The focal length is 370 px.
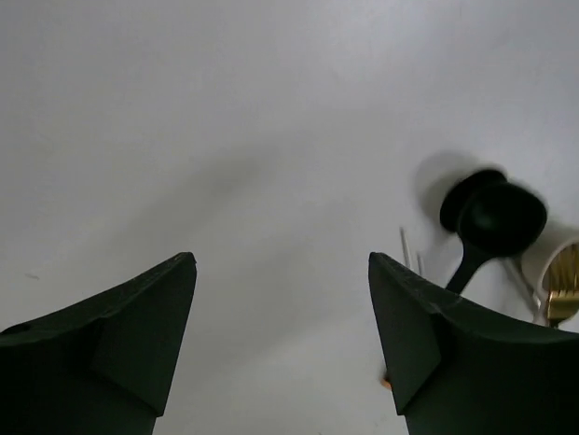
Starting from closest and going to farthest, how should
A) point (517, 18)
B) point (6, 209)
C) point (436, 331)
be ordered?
point (436, 331) → point (517, 18) → point (6, 209)

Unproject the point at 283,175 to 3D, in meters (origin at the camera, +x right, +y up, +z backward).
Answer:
(-0.004, 0.027, -0.234)

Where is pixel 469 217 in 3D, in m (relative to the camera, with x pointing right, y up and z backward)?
(0.109, 0.000, -0.218)

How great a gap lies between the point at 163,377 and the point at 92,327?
0.047 metres

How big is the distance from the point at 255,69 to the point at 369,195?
105 mm

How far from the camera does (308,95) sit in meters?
0.219

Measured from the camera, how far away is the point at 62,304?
26.6 centimetres

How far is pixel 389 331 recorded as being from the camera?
0.117 meters

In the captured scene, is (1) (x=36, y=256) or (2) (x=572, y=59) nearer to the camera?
(2) (x=572, y=59)

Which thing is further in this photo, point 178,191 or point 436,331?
point 178,191

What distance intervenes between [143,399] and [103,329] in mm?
33

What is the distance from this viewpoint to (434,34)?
20.8cm

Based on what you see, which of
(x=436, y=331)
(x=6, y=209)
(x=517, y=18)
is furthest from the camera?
(x=6, y=209)

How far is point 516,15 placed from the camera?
0.670 ft

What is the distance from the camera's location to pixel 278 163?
23.2 centimetres

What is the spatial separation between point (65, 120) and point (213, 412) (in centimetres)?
24.1

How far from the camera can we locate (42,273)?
0.259 meters

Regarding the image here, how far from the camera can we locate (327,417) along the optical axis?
0.296 metres

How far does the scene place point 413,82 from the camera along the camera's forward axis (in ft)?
0.709

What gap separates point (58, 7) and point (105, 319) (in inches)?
8.26

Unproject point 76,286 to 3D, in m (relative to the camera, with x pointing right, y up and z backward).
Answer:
(-0.153, -0.049, -0.261)

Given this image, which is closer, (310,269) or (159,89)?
(159,89)

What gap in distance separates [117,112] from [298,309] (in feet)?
0.581
